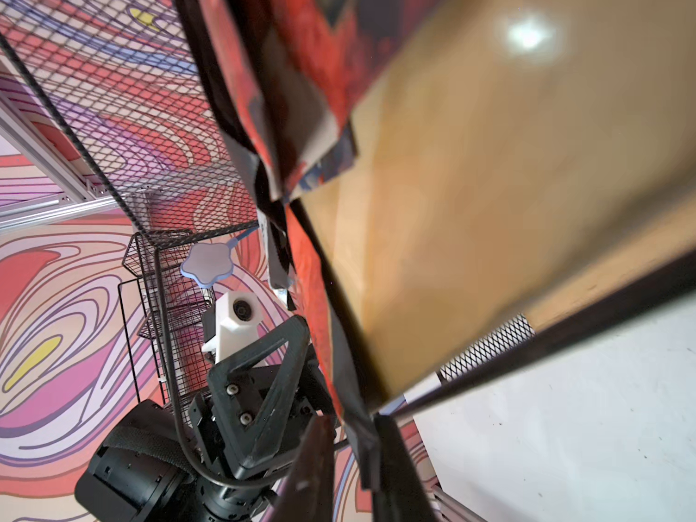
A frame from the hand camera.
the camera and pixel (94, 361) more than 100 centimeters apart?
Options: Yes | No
No

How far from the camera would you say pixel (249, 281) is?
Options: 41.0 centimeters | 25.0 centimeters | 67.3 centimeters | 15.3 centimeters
67.3 centimeters

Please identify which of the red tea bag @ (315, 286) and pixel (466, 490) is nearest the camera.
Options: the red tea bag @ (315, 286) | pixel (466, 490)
the red tea bag @ (315, 286)

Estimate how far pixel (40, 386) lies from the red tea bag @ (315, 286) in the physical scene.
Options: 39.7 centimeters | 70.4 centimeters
70.4 centimeters

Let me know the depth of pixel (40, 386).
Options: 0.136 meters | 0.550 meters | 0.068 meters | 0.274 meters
0.550 meters

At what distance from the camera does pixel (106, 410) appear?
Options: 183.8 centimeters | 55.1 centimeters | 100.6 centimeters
55.1 centimeters

